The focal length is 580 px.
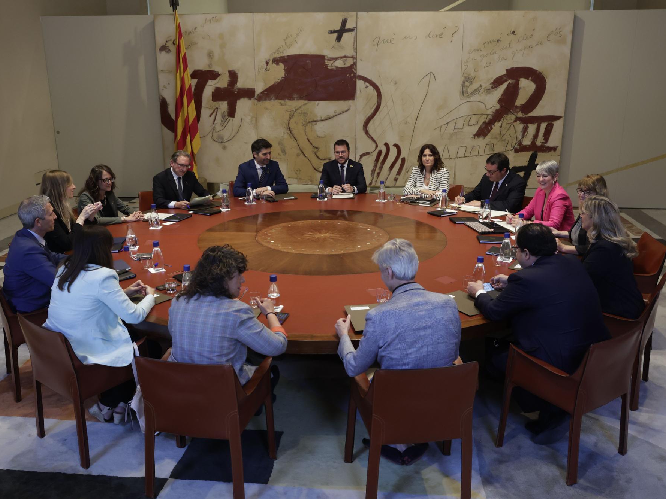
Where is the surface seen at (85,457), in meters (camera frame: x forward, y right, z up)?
(2.97, -1.28, -1.08)

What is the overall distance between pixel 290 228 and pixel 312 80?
14.6 feet

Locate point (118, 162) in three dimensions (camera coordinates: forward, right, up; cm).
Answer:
(950, -355, 145)

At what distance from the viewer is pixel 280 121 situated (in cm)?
888

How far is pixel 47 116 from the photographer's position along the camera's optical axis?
936 cm

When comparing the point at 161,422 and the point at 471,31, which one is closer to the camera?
the point at 161,422

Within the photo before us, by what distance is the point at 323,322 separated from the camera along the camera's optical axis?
119 inches

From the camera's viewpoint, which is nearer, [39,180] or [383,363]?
[383,363]

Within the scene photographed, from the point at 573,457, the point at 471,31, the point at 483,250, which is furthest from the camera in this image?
the point at 471,31

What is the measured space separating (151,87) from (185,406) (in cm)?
763

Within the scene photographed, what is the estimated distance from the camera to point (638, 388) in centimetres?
350

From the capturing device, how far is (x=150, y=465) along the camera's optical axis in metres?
2.71

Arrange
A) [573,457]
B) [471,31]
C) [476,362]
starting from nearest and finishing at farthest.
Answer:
[476,362], [573,457], [471,31]

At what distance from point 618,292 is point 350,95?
599 centimetres

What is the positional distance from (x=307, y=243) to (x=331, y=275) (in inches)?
31.0

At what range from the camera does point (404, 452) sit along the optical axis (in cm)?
304

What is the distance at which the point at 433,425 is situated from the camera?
2.54 metres

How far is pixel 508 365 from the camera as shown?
3.11 m

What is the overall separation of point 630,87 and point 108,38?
7.86 m

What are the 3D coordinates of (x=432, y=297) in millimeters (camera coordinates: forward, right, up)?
(2625, 448, -215)

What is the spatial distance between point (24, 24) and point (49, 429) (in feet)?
24.6

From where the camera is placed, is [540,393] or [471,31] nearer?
[540,393]

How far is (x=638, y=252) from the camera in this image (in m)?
4.26
